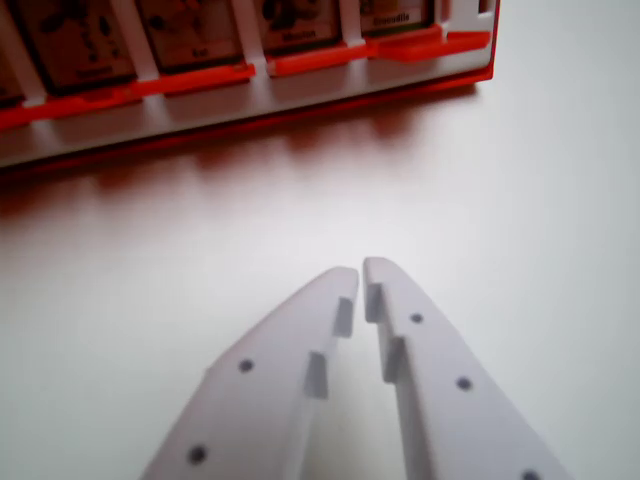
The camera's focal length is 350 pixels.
### is the camera less than 2 inches away from the spot at pixel (x=137, y=325)
(Y/N)
N.

### Kindly provide the distance between the spot at pixel (x=325, y=176) and the flap board seen at (x=251, y=101). Answer in a sentence.
The real-world distance between the spot at pixel (x=325, y=176) and the flap board seen at (x=251, y=101) is approximately 1.3 inches.

### Checking: how far is the flap board seen at (x=251, y=101) from my camera right now? Answer in a sentence.
Seen from the camera, the flap board seen at (x=251, y=101) lies at a depth of 4.3 inches.

